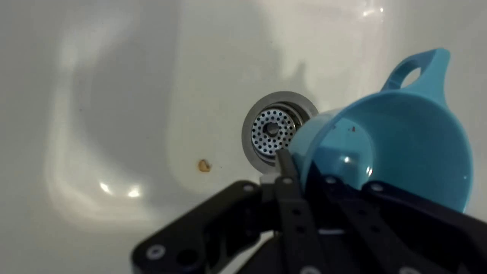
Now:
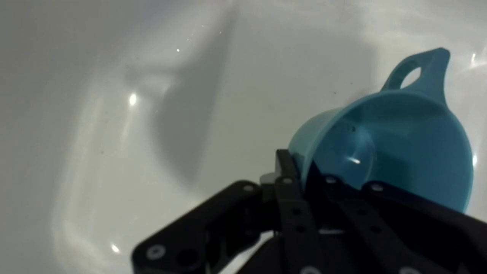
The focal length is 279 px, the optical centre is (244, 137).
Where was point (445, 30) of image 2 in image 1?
out of view
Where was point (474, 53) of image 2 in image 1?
[367, 3]
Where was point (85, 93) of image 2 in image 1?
[59, 55]
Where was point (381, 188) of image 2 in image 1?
on the gripper
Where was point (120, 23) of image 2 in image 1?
out of view
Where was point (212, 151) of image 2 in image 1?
[181, 97]
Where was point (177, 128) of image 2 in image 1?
[148, 79]
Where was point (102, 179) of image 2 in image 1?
[86, 132]
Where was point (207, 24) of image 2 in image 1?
out of view
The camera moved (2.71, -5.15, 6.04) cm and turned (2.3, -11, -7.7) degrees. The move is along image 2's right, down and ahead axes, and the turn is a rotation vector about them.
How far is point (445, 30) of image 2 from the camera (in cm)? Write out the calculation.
In image 1: out of view, so can't triangulate
Estimated depth: about 26.2 cm
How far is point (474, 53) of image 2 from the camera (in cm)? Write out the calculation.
In image 1: (367, 3)
Lens distortion: small
Corrected for the turn = (367, 3) rotated by (-2.3, 11, 7.7) degrees = (453, 25)
Shift in y = 25 - 53 = -28 px
Pixels from centre = 25 - 137 = -112 px
Depth = (focal length * move down - pixels from centre * move ahead) / shift = (279 * (-5.15) - (-112) * 6.04) / (-28) = (-1436.85 - (-676.48)) / (-28) = -760.37 / (-28) = 27.2 cm
